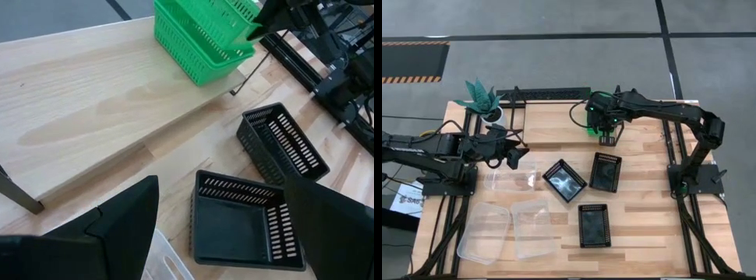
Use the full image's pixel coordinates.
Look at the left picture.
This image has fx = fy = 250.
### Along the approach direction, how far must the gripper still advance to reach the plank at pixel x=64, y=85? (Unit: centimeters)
About 22.7 centimeters.

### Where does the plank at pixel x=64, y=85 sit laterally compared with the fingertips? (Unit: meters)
Left: 0.182 meters.

